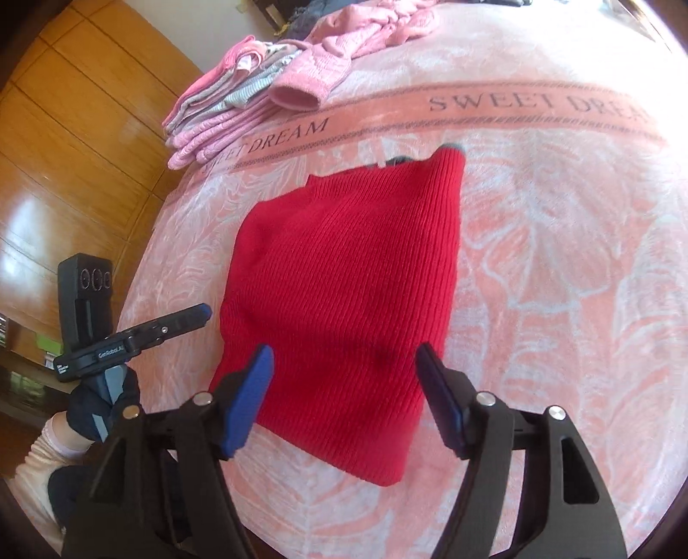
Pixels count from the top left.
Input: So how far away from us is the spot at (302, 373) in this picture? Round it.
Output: Depth: 7in.
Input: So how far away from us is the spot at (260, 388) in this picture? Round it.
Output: Depth: 4in.
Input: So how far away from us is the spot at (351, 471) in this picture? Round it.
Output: Depth: 6in.
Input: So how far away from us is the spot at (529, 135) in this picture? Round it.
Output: Depth: 8in.
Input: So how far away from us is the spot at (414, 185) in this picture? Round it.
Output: Depth: 8in.
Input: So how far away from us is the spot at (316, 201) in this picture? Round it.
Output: Depth: 10in.
